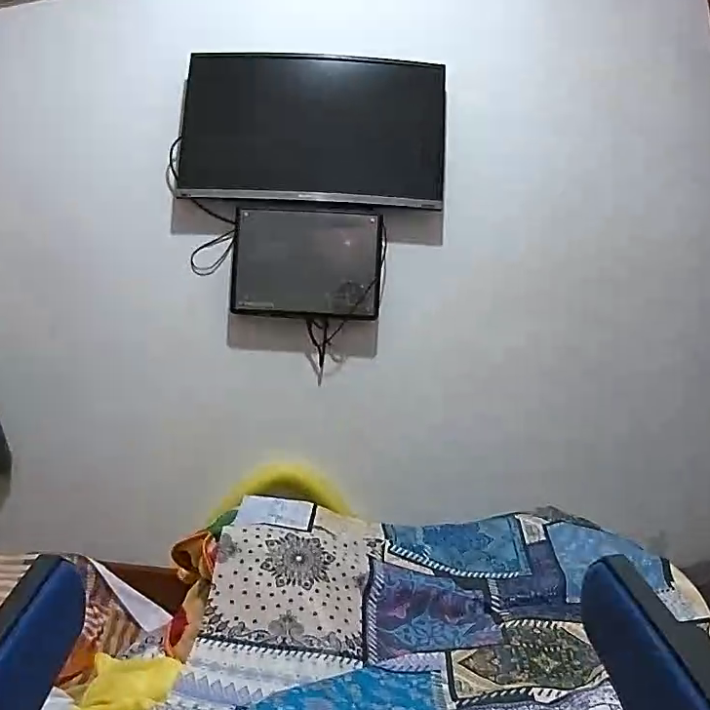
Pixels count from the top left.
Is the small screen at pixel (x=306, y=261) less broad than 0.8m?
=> yep
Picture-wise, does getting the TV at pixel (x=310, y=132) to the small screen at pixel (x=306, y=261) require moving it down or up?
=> down
